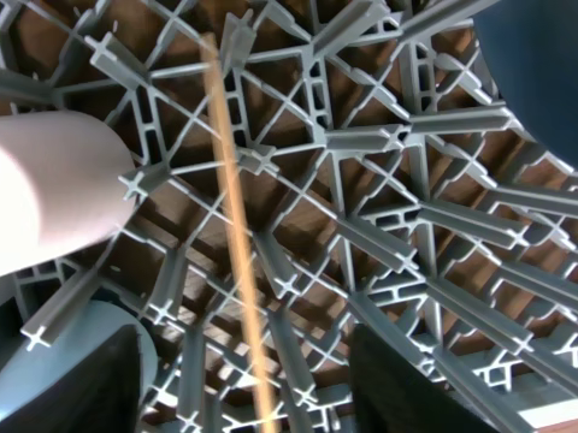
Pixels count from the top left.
Q: From where this photo was taken, how far away is point [279, 87]?
A) 151 mm
B) 343 mm
C) 228 mm
D) 517 mm
A: C
Q: What depth does the camera see point [411, 239] at?
A) 423 mm
B) 260 mm
A: B
Q: Tell me the distance from the camera to point [570, 241].
A) 853 mm
B) 488 mm
C) 279 mm
A: C
Q: What depth does the camera see point [383, 156] at?
A) 434 mm
B) 243 mm
A: B
Q: What's the camera's distance to point [93, 152]?
A) 172 mm
B) 87 mm
A: A
Q: is point [414, 66] closer than 400 mm to the camera
A) Yes
B) No
A: A
Q: how far between point [570, 241] and point [178, 47]
A) 484 mm
B) 279 mm
A: B
